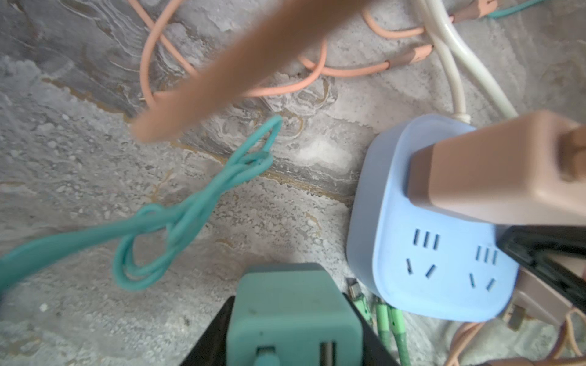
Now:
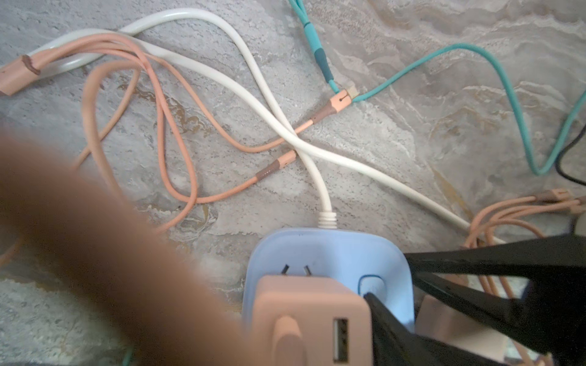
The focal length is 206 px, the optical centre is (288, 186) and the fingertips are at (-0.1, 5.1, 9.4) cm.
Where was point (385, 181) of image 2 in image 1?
[504, 106]
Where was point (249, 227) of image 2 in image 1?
[366, 119]
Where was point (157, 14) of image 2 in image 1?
out of view
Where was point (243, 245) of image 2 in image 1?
[358, 136]
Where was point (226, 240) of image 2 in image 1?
[341, 126]
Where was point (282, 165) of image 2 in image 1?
[414, 59]
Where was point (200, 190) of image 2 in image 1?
[323, 62]
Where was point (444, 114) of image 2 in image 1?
[555, 61]
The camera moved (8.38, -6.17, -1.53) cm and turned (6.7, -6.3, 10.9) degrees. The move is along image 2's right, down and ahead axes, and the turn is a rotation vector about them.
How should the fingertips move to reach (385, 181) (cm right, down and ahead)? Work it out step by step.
Same point in image 1: (504, 106)
Lens distortion: small
With the camera's turn undone = (504, 106) rotated by (-6.7, 6.3, -10.9) degrees = (525, 81)
Parallax in x = 525 - 385 = 140 px
Pixels from centre = 525 - 288 = 237 px
Depth = (focal length * move right - pixels from centre * move ahead) / parallax = (206 * 8.38 - 237 * (-1.53)) / 140 = (1726.28 - (-362.61)) / 140 = 2088.89 / 140 = 14.9 cm
Right of the camera = (x - centre x) * depth / focal length = (385 - 288) * 14.9 / 206 = 7.0 cm
Down from the camera = (y - centre y) * depth / focal length = (181 - 186) * 14.9 / 206 = -0.4 cm
Offset = (right, down, depth) - fingertips = (7.0, -0.4, 14.9) - (-0.1, 5.1, 9.4) = (7.1, -5.5, 5.5) cm
Between the fingers? no
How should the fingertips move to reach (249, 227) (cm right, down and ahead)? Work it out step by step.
Same point in image 1: (366, 119)
Lens distortion: small
With the camera's turn undone = (366, 119) rotated by (-6.7, 6.3, -10.9) degrees = (377, 127)
Parallax in x = 377 - 249 = 128 px
Pixels from centre = 377 - 288 = 89 px
Depth = (focal length * move right - pixels from centre * move ahead) / parallax = (206 * 8.38 - 89 * (-1.53)) / 128 = (1726.28 - (-136.17)) / 128 = 1862.45 / 128 = 14.6 cm
Right of the camera ~ -2.7 cm
Down from the camera ~ 2.7 cm
Offset = (right, down, depth) - fingertips = (-2.7, 2.7, 14.6) - (-0.1, 5.1, 9.4) = (-2.6, -2.4, 5.2) cm
Between the fingers? no
